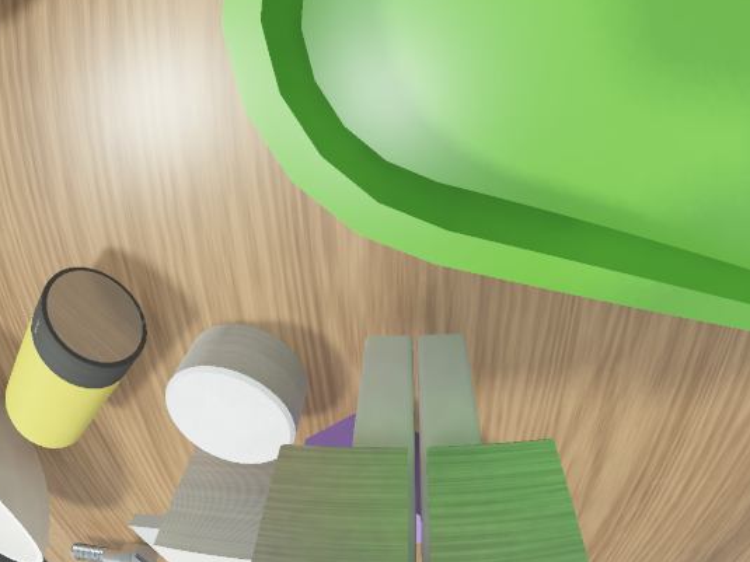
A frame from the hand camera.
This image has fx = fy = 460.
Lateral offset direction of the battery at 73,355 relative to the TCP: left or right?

left

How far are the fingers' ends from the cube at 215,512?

8.5 cm

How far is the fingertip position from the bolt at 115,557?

22.8 cm

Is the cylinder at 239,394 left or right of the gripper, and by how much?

left by 4.4 cm

